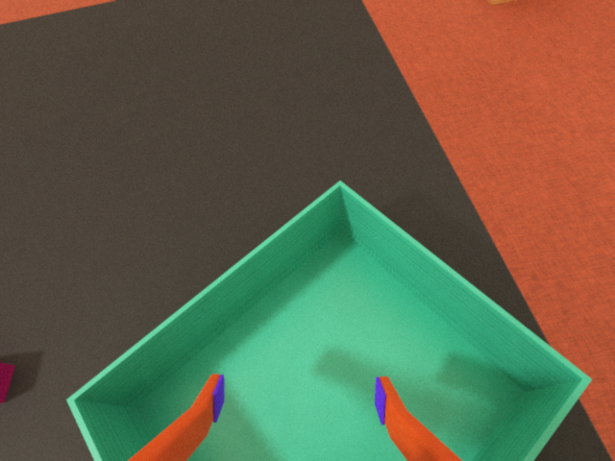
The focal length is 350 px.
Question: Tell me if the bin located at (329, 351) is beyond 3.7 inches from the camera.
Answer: yes

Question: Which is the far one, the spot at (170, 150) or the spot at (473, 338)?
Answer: the spot at (170, 150)

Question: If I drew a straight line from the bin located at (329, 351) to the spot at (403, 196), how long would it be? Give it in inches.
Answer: approx. 5.3 inches

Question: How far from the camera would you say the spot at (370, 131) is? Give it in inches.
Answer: approx. 12.6 inches

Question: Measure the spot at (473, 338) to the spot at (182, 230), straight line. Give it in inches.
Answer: approx. 8.8 inches

